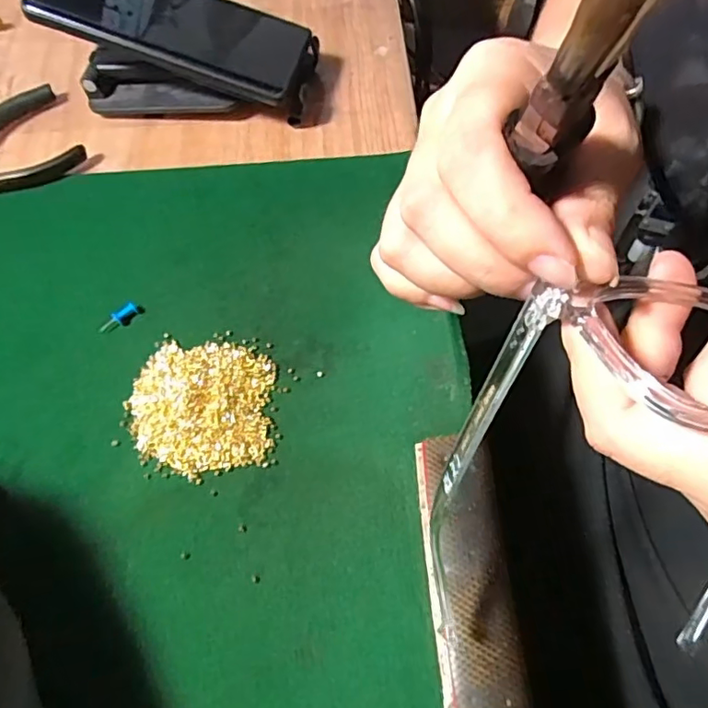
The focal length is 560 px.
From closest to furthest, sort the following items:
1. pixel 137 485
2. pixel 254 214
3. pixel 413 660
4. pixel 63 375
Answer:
1. pixel 413 660
2. pixel 137 485
3. pixel 63 375
4. pixel 254 214

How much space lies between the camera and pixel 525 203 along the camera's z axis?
0.432ft

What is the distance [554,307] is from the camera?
0.14 m

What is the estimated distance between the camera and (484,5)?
589 mm

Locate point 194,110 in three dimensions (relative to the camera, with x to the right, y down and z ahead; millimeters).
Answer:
(-106, -162, 383)

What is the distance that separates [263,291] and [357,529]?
0.479ft

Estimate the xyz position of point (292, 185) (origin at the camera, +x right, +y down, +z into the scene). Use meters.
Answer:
(-0.038, -0.106, 0.357)

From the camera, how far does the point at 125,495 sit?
275 millimetres

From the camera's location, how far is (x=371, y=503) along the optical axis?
265mm

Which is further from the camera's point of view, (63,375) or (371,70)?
(371,70)

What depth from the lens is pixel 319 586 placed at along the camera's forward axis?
0.25m

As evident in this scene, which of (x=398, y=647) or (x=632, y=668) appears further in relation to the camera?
(x=632, y=668)

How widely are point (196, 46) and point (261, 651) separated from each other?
1.203ft

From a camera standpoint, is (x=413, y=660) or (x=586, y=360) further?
(x=413, y=660)

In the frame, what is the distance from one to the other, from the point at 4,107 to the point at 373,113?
248mm

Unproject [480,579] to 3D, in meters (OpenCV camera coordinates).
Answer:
(0.056, 0.099, 0.241)

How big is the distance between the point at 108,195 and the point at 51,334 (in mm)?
102

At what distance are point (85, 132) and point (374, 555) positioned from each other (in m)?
0.34

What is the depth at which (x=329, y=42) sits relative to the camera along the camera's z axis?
1.392 feet

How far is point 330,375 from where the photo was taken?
11.66 inches

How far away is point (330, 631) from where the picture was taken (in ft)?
0.79

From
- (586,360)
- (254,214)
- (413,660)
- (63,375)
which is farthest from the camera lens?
(254,214)

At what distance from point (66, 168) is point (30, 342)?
0.411ft
